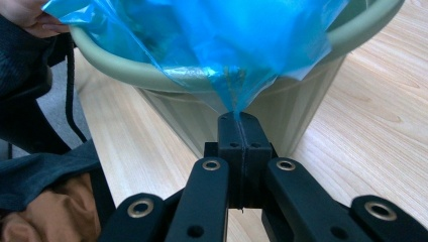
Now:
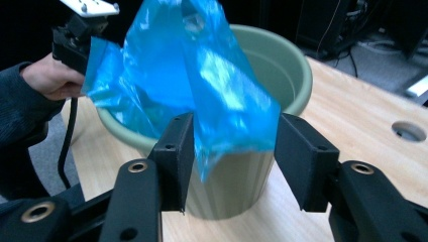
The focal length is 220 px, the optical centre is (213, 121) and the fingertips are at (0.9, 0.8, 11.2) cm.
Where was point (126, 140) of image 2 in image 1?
[115, 72]
